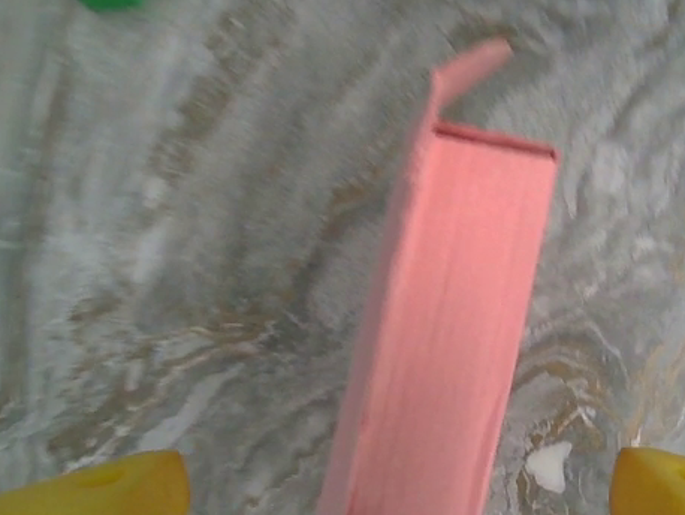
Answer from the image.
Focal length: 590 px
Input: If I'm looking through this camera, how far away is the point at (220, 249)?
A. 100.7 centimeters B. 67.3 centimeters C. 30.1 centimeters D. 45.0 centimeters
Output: C
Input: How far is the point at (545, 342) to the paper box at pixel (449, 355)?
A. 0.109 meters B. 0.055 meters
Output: A
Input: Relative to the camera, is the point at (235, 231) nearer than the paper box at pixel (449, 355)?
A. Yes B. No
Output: B
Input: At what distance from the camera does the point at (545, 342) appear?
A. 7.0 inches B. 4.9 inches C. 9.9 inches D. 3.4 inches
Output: C
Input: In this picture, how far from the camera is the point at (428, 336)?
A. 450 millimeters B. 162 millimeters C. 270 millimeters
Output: B
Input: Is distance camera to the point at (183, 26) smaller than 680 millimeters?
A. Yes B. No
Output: A
